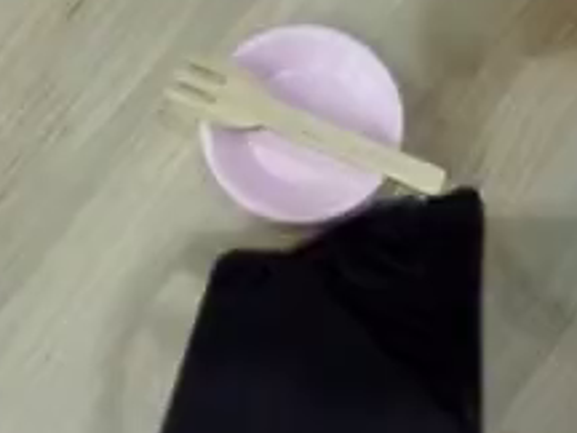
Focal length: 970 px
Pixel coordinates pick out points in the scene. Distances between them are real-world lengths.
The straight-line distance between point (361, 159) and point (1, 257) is 14.4 cm.
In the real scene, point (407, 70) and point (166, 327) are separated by 13.8 cm, point to point.
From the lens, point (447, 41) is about 39.6 cm away.
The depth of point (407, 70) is 39.7 cm.
